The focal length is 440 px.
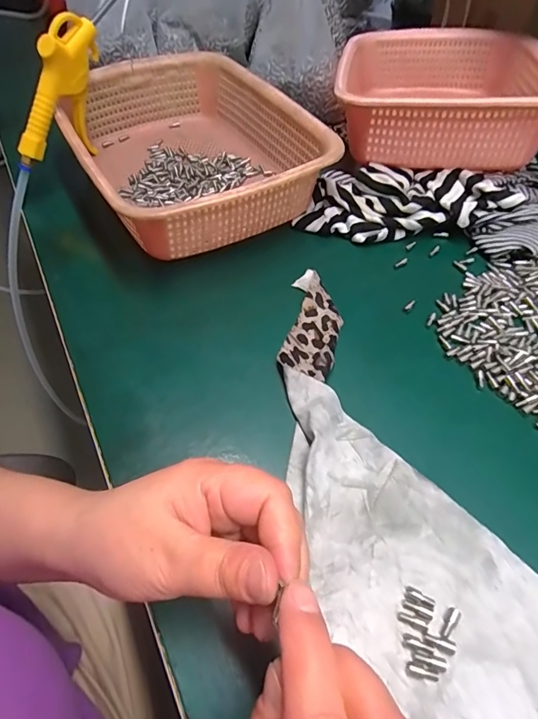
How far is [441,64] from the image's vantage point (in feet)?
1.915

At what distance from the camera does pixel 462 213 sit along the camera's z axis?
1.312ft

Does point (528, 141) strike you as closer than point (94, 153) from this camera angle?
Yes

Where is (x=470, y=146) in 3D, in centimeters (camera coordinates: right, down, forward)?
(18.5, -19.8, 40.8)

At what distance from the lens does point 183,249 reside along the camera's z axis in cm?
37.6

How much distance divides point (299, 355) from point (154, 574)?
18.8 cm

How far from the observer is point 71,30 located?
0.388 meters

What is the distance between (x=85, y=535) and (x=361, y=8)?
902mm

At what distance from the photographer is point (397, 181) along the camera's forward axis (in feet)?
1.396

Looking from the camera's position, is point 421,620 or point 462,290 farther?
point 462,290

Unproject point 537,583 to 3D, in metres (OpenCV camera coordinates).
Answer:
(0.139, 0.116, 0.246)

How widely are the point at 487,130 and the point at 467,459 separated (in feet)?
0.967

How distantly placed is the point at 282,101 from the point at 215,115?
15.9 centimetres

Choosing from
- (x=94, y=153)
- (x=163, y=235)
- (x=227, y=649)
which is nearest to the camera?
(x=227, y=649)

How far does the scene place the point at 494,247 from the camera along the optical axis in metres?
0.404

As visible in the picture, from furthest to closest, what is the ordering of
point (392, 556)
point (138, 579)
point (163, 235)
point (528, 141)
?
1. point (528, 141)
2. point (163, 235)
3. point (392, 556)
4. point (138, 579)

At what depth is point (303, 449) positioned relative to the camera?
11.29 inches

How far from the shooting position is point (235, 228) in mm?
379

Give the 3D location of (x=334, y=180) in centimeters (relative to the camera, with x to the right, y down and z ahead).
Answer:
(6.5, -18.1, 43.8)

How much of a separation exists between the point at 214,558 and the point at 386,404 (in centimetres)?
17.8

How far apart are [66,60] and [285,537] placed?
0.462 metres

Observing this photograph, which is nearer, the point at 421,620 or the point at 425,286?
the point at 421,620

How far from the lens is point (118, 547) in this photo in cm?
19.3
